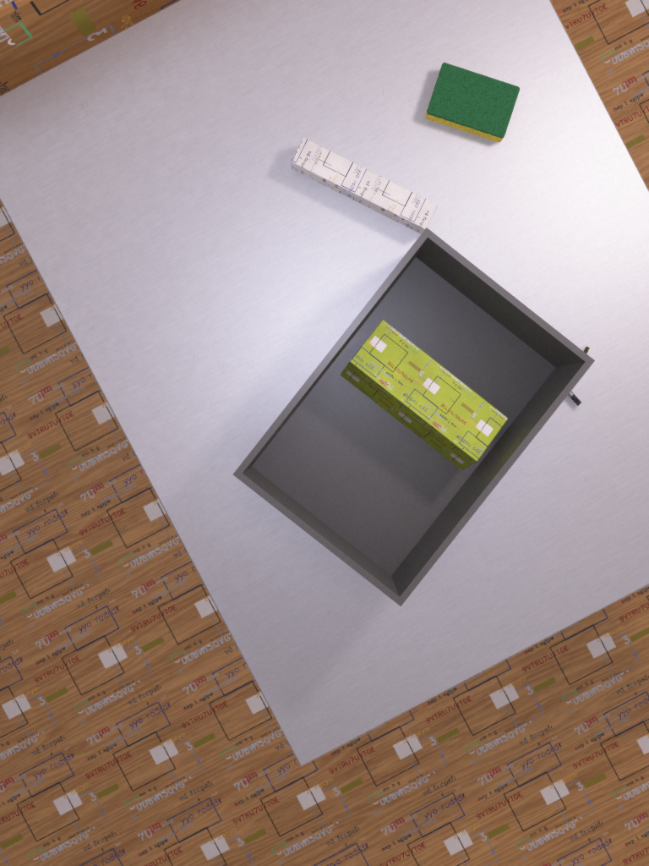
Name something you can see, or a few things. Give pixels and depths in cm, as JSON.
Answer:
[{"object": "sponge", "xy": [472, 102], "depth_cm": 142.5}]

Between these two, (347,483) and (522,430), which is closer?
(522,430)

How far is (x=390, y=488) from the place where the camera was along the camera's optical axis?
4.795 ft

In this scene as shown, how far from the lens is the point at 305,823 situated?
215.4 centimetres

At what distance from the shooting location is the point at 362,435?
1.460 meters

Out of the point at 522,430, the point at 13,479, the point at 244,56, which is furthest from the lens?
the point at 13,479

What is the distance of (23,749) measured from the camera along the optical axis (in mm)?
2151

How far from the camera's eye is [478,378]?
145.8cm

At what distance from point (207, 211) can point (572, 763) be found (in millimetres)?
1362

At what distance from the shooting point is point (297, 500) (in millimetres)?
1462

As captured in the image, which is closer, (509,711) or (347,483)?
(347,483)

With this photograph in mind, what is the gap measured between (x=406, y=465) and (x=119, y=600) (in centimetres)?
91.0

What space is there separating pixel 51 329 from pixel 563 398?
47.19 inches

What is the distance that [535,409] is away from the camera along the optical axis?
1368 millimetres

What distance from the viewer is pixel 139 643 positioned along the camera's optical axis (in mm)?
2147

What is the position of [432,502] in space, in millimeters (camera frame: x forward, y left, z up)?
(1462, -148, -96)

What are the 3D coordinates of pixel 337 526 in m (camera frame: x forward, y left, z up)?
(1.463, -0.018, -0.128)

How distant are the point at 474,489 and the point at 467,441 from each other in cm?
6.4
